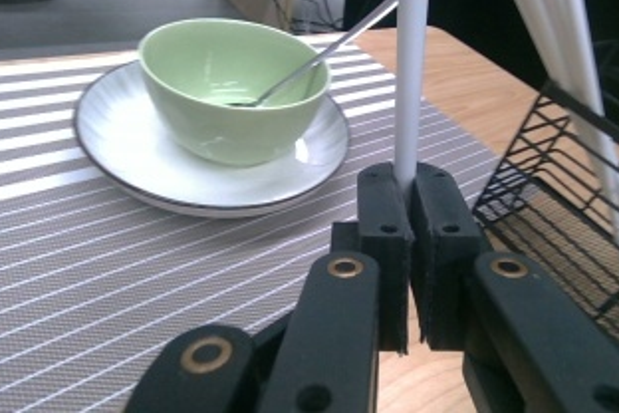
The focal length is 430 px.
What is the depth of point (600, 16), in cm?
85.7
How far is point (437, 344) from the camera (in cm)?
8.1
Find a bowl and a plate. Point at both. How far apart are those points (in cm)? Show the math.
Bowl: at (213, 60), depth ≈ 32.1 cm
Plate: at (189, 185), depth ≈ 27.7 cm
Difference across the image ≈ 9.2 cm
Depth difference = 32.1 − 27.7 = 4.4 cm
Distance = √(difference across the image² + depth difference²) = √(9.2² + 4.4²) = 10.2 cm
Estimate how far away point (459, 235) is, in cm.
7.6
